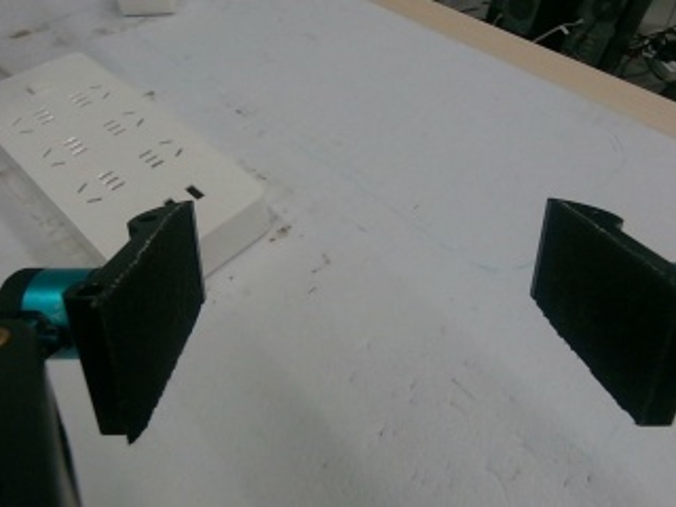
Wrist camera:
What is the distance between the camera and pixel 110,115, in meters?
0.29
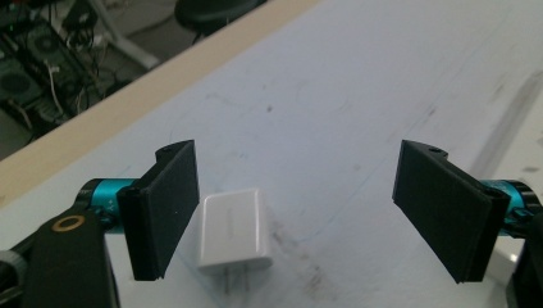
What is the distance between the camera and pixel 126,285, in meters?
0.19
